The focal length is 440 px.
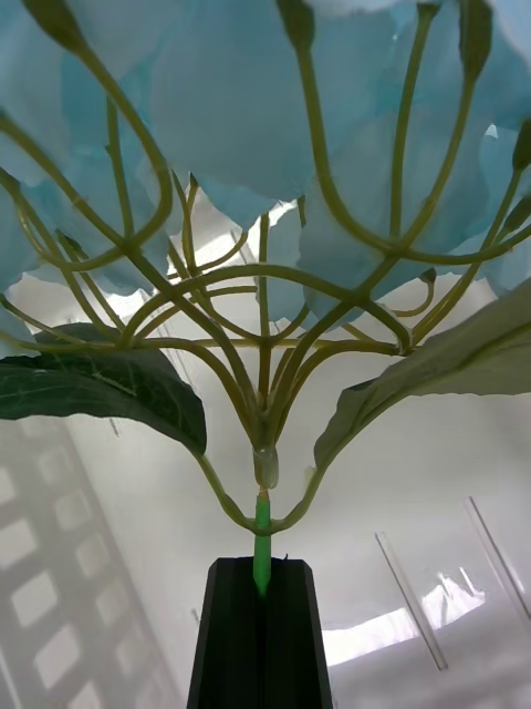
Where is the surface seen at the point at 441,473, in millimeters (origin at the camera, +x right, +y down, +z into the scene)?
(93, 62, 226)

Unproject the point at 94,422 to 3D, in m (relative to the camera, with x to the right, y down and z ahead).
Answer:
(-0.100, 0.040, 0.256)

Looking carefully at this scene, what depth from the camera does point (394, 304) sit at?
0.772 ft

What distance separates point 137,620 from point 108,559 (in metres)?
0.036

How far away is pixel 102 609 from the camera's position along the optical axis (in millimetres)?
220

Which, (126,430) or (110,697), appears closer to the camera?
(110,697)

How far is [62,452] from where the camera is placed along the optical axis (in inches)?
9.80

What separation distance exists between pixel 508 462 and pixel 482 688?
11.4 cm

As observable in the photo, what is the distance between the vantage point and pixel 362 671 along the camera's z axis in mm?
226

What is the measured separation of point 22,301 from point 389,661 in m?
0.291

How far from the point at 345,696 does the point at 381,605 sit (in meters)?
0.052

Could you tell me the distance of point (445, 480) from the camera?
22.5 cm

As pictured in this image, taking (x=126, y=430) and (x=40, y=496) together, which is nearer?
(x=40, y=496)

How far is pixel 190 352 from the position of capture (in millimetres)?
248

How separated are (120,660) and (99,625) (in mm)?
20

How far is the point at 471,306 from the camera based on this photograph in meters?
0.228

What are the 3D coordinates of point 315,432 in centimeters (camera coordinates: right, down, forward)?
(2.9, 4.2, 23.6)

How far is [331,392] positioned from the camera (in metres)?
0.237

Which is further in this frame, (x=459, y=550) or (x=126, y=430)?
(x=126, y=430)

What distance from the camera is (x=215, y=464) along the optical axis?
0.244m

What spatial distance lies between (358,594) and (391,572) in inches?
0.82
